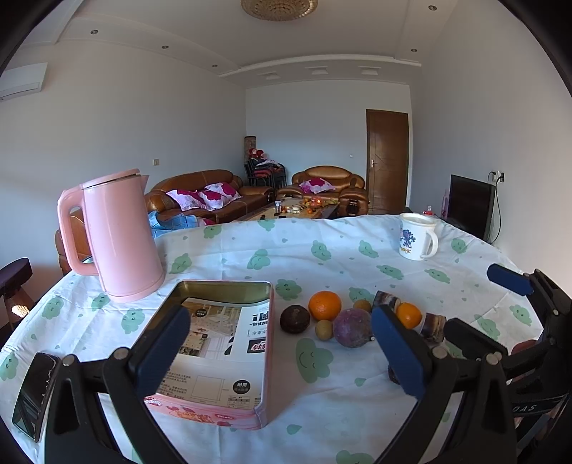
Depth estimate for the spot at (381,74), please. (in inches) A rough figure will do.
Roughly 111 in.
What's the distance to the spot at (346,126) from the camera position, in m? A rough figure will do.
3.73 m, roughly.
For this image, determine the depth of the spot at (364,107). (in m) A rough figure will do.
Approximately 3.47 m.
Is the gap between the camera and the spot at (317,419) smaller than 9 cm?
no
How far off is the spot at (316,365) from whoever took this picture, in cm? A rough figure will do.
The spot at (316,365) sits about 22 cm away.
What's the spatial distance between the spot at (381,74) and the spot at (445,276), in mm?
Somewhere around 4330 mm.
